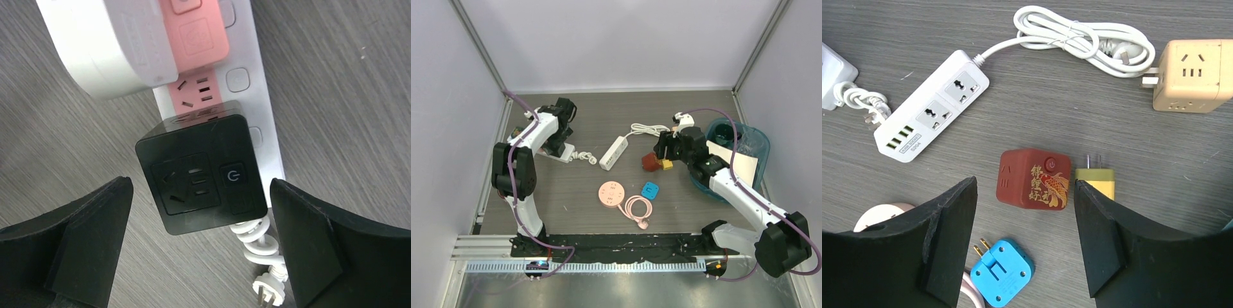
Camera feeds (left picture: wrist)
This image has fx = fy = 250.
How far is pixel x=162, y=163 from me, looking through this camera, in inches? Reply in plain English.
From the viewpoint of this photo, pixel x=162, y=163 is 5.1 inches away.
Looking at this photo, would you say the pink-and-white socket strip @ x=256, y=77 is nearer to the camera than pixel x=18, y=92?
yes
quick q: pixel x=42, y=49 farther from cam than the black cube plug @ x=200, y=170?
yes
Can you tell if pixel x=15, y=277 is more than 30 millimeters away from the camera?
yes
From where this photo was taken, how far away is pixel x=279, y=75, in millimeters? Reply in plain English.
The estimated depth of pixel x=279, y=75 from the camera is 198 millimeters.
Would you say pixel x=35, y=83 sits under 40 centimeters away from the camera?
yes
